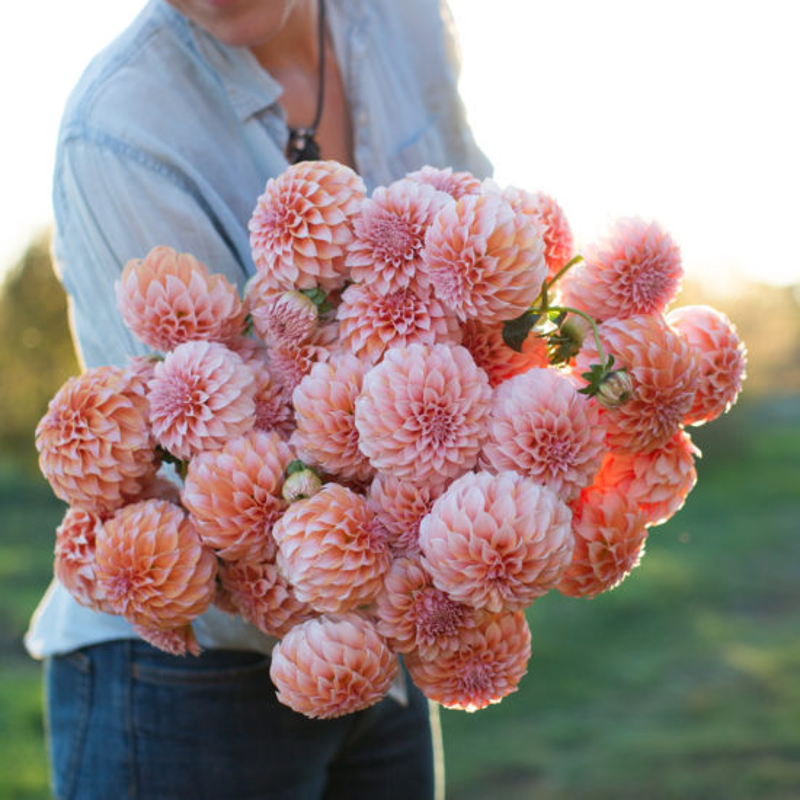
1. How far off is the salmon colored flower seen at <98, 440> from whoever took this picture? (Unit: mm) No need to be exact.
~1055 mm.
2. How far off is the dahlia bloom seen at <496, 541> from whoever took this picture? (Unit: mm) No need to be exact.
~981 mm.
3. How far off is the bouquet of dahlias from whoever took this picture? (Unit: mm) No need to be exact.
~1005 mm.
4. How far off is the spot at pixel <195, 26> from whoever took this picture? (Unit: mm) No need to be exact.
~1262 mm.
5. How far off is the spot at pixel <502, 409> from whoever took this picture? (Unit: mm) No need to be exact.
~1018 mm.
6. How far off is the spot at pixel <304, 554> from whoever took this picture? (Unit: mm) No need to be exact.
~1005 mm.
7. Report the depth value at the spot at pixel <178, 202>. (Unit: mm) No need to be exact.
~1174 mm.
8. Can you measure the bouquet of dahlias seen at <386, 429> to the dahlia bloom seen at <496, 541>? (Unit: mm) No need to be exact.
~108 mm.
